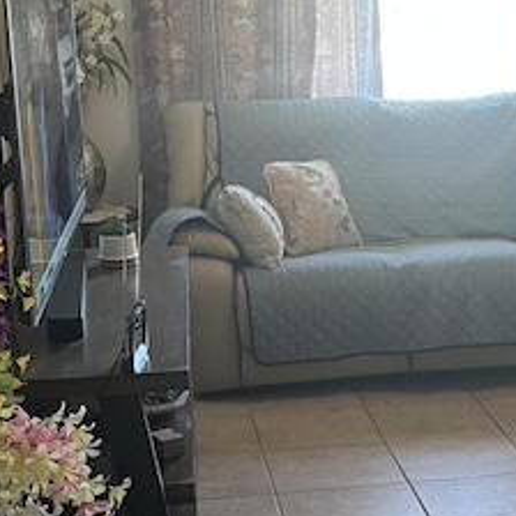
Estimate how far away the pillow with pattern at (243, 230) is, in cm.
497.7
